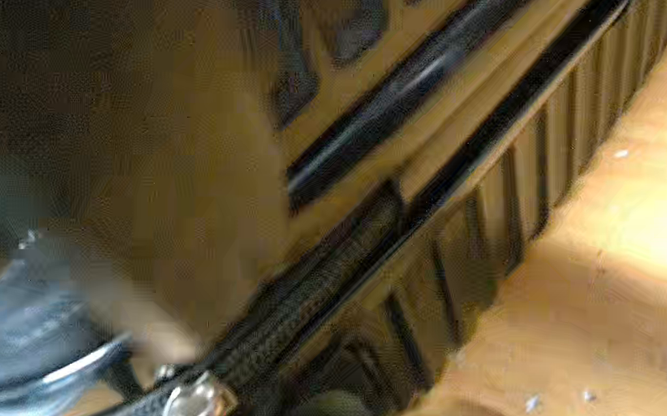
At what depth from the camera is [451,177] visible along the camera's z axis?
4.99 inches

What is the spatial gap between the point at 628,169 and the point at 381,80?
0.564 feet

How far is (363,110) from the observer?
94 mm

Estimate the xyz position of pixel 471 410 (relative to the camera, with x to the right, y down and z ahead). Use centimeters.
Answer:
(4.8, 6.9, 16.7)

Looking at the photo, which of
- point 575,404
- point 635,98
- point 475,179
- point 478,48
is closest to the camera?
point 478,48

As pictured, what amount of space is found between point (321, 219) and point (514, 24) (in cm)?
6.4

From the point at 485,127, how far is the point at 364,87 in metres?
0.052

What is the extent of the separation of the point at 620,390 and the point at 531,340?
28 mm

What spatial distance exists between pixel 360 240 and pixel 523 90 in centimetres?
7.3

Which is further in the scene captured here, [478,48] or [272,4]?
[478,48]

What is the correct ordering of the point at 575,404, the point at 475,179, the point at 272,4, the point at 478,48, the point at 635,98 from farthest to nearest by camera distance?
the point at 635,98, the point at 575,404, the point at 475,179, the point at 478,48, the point at 272,4

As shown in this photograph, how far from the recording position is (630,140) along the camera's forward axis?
9.26 inches

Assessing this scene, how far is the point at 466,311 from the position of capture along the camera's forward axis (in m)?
0.174

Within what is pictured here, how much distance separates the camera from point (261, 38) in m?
0.074

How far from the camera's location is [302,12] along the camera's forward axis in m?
0.079

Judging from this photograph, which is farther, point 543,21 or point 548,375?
point 548,375

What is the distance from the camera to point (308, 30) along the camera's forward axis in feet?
0.264

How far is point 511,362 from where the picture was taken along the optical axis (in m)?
0.176

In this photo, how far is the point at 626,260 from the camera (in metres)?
0.193

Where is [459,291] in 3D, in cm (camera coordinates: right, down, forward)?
(4.1, 2.7, 16.1)

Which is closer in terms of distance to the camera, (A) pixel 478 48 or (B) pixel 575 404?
(A) pixel 478 48

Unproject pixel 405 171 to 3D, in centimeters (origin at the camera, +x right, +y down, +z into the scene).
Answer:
(1.5, -0.7, 10.6)

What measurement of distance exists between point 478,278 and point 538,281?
0.038m
